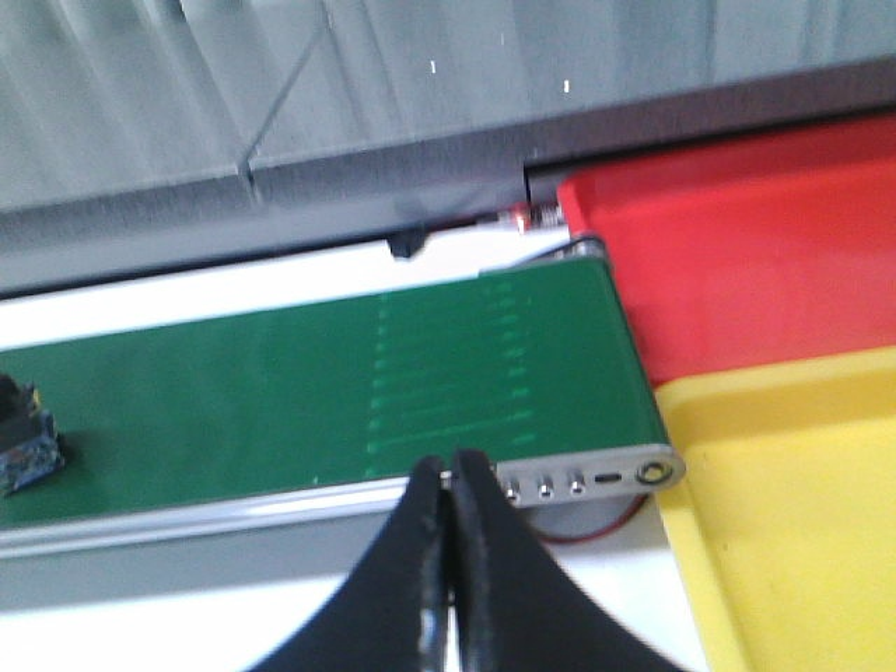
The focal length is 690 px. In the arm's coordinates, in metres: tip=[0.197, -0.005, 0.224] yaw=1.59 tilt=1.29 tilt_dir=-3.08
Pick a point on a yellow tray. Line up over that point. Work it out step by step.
Yellow tray: pixel (779, 518)
Going straight down, the gripper lands: below the image
Offset right in the image: about 0.122 m
Offset up in the image: about 0.136 m
Image right, in the arm's axes = (cos(yaw), sin(yaw)) = (cos(1.59), sin(1.59)) = (-0.019, 1.000)
Image up, in the arm's axes = (-sin(yaw), cos(yaw)) = (-1.000, -0.019)
Move = offset right * image right + offset up * image up = 0.122 * (-0.019, 1.000) + 0.136 * (-1.000, -0.019) = (-0.138, 0.119) m
Target = tip + move = (0.197, -0.005) + (-0.138, 0.119) = (0.059, 0.114) m
Distance to move = sqrt((-0.138)^2 + 0.119^2) = 0.182 m
Lined up already (within 0.02 m)? 0.182 >= 0.02, so no
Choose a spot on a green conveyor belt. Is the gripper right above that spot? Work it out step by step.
Green conveyor belt: pixel (511, 363)
Going straight down, the gripper lands: below the image
Offset right in the image: about 0.007 m
Offset up in the image: about 0.198 m
Image right, in the arm's axes = (cos(yaw), sin(yaw)) = (cos(1.59), sin(1.59)) = (-0.019, 1.000)
Image up, in the arm's axes = (-sin(yaw), cos(yaw)) = (-1.000, -0.019)
Move = offset right * image right + offset up * image up = 0.007 * (-0.019, 1.000) + 0.198 * (-1.000, -0.019) = (-0.198, 0.003) m
Target = tip + move = (0.197, -0.005) + (-0.198, 0.003) = (-0.001, -0.002) m
Distance to move = sqrt((-0.198)^2 + 0.003^2) = 0.198 m
Lined up (within 0.02 m)? 0.198 >= 0.02, so no
